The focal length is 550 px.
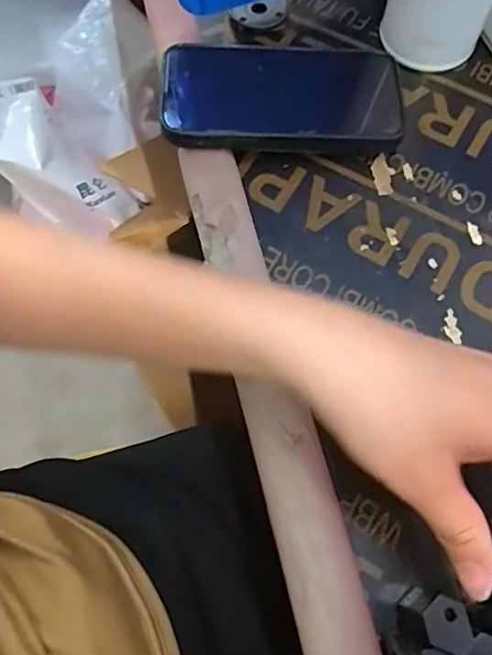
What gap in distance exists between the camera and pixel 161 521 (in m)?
0.44

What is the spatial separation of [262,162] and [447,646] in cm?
27.0

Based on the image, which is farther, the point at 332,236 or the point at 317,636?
the point at 332,236

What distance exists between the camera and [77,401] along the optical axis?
104.9cm

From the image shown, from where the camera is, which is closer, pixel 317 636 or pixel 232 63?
pixel 317 636

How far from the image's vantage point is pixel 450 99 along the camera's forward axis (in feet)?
1.19

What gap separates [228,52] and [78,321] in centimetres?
19.9

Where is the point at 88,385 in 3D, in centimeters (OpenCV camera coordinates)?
(-30.3, 11.1, 105.4)

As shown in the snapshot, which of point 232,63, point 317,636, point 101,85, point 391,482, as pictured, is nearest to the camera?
point 391,482

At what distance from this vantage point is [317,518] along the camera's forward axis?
0.26 meters

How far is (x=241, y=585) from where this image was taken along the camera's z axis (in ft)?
1.40

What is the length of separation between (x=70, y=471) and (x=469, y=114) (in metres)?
0.40

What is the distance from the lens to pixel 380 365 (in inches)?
8.23

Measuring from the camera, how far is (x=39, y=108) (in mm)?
725

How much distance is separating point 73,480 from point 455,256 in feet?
1.09

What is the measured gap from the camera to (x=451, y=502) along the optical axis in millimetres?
206

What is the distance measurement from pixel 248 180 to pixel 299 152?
36 millimetres

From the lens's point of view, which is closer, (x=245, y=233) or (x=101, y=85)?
(x=245, y=233)

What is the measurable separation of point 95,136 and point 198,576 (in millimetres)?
713

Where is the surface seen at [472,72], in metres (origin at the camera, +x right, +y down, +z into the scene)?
(0.152, -0.171, 0.372)

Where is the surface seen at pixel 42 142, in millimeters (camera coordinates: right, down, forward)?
(-272, -247, 735)

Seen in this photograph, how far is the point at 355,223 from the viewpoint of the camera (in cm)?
33.1

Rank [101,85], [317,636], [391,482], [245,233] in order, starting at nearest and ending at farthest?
[391,482]
[317,636]
[245,233]
[101,85]
